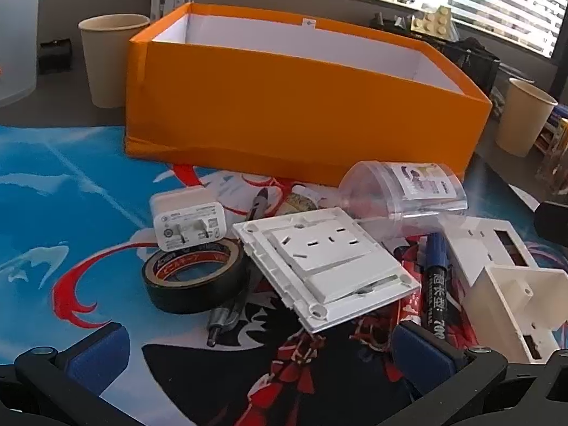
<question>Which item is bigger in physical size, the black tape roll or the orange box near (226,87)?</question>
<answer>the orange box</answer>
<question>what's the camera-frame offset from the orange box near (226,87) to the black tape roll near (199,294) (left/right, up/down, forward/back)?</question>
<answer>0.2 inches to the left; 5.3 inches down; 3.2 inches back</answer>
